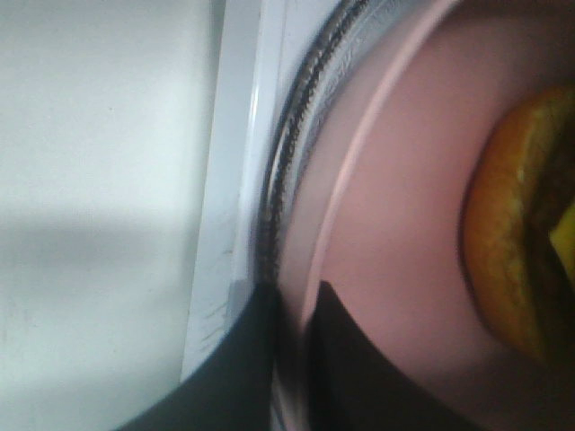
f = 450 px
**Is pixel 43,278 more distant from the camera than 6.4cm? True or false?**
True

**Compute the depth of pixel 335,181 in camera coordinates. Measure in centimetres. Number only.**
10.2

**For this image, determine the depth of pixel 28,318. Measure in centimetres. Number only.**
14.9

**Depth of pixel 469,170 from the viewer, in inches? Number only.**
6.4

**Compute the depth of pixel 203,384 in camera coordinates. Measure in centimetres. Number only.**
7.1

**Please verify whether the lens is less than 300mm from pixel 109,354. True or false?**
True

